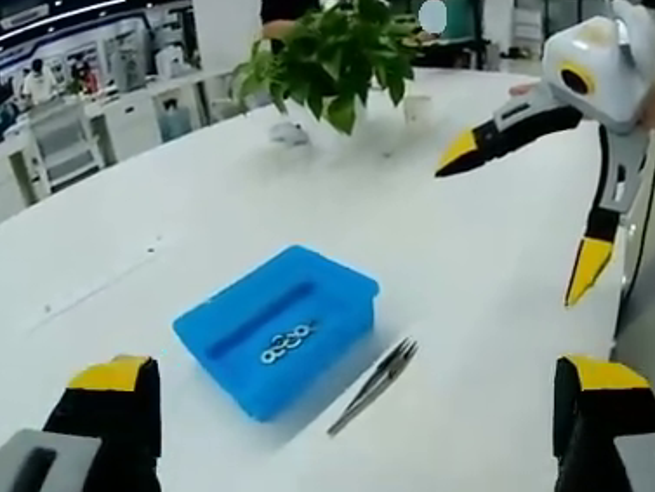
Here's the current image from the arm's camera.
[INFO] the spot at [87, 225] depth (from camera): 65.0 cm
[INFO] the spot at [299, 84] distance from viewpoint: 64.6 cm
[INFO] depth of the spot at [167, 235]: 57.6 cm
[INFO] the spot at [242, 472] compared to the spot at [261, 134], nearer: The spot at [242, 472]
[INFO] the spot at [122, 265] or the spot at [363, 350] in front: The spot at [363, 350]
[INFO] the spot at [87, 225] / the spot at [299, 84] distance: 52.5 cm
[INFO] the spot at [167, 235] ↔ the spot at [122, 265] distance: 9.6 cm
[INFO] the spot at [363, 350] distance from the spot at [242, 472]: 16.4 cm
